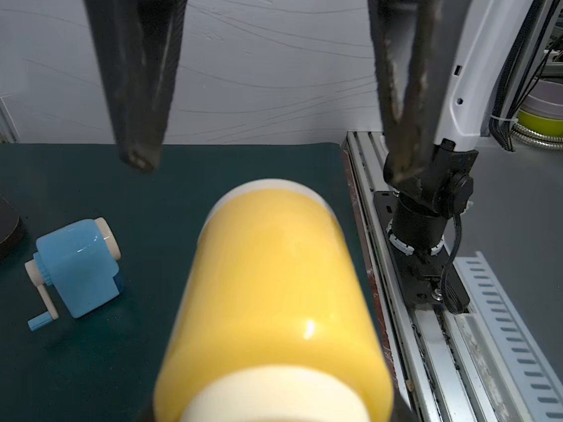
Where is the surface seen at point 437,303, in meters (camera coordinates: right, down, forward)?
(0.169, 0.094, 0.365)

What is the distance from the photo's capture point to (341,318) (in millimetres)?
66

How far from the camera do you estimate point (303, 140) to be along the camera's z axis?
69.8 centimetres

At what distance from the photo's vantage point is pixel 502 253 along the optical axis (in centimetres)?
42.7

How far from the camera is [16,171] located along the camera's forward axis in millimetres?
579

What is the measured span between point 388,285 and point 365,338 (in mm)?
355

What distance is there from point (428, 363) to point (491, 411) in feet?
0.187

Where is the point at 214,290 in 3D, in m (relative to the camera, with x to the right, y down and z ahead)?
(-0.014, 0.016, 0.071)

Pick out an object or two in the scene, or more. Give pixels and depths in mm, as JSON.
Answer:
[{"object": "blue sharpener", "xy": [78, 270], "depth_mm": 329}]

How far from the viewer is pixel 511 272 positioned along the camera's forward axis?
0.403 m

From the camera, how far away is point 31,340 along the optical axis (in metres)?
0.341

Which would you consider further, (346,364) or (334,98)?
(334,98)

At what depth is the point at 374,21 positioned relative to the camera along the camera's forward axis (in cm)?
11.6

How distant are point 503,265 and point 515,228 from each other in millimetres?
81

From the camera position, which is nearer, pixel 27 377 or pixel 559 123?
pixel 27 377

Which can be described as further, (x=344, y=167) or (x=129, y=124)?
(x=344, y=167)

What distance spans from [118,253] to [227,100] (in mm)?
388

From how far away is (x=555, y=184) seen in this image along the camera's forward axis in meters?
0.541
